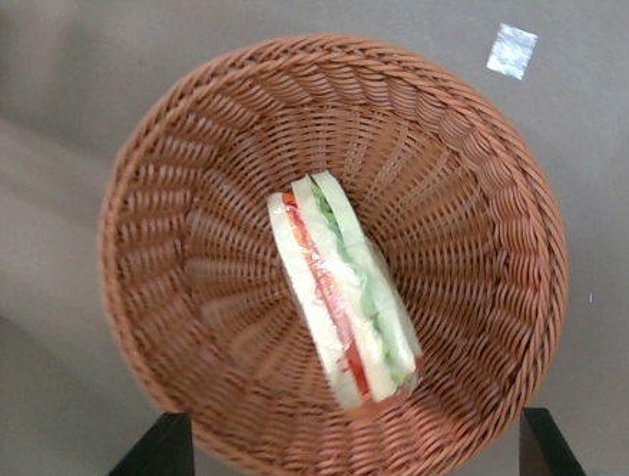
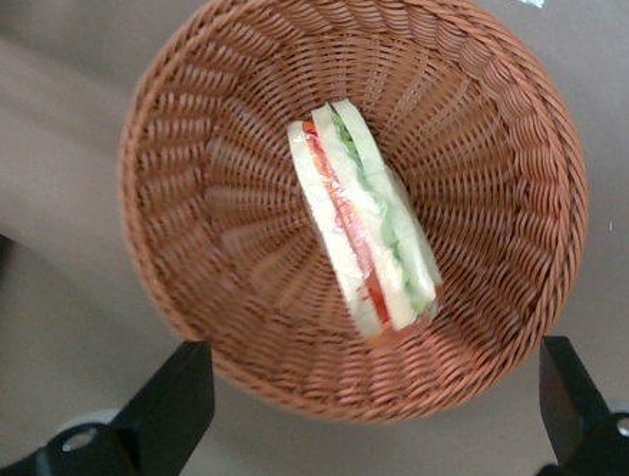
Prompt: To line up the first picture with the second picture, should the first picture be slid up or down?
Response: up

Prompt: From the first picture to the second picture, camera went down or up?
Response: down

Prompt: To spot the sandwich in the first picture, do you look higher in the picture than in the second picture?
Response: no

